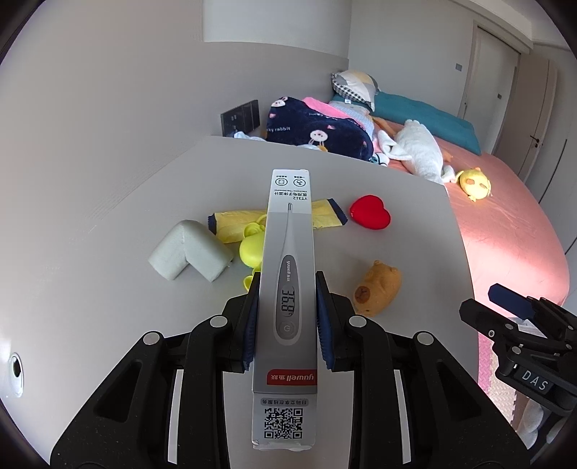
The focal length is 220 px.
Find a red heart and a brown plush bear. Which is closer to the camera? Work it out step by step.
Red heart: at (369, 212), depth ≈ 24.0 cm
Brown plush bear: at (379, 287), depth ≈ 15.8 cm
Compare the depths: 15.8 < 24.0
Closer: brown plush bear
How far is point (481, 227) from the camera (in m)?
0.689
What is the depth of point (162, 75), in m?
0.255
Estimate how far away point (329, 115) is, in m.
0.588
